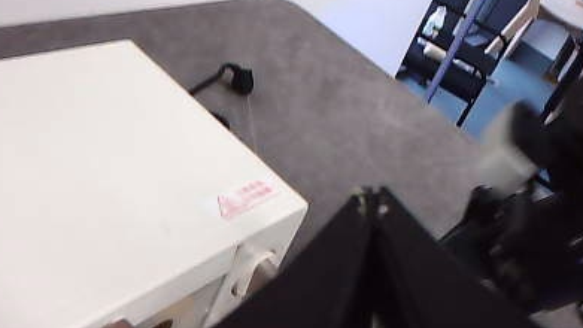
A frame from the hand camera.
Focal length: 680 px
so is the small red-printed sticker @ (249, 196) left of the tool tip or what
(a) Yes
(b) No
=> (a) Yes
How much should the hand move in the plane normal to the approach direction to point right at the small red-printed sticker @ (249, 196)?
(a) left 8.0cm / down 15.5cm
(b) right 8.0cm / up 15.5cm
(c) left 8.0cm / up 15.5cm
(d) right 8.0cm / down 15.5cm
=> (a) left 8.0cm / down 15.5cm
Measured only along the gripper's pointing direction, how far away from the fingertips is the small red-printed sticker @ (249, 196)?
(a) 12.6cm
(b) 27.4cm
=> (b) 27.4cm
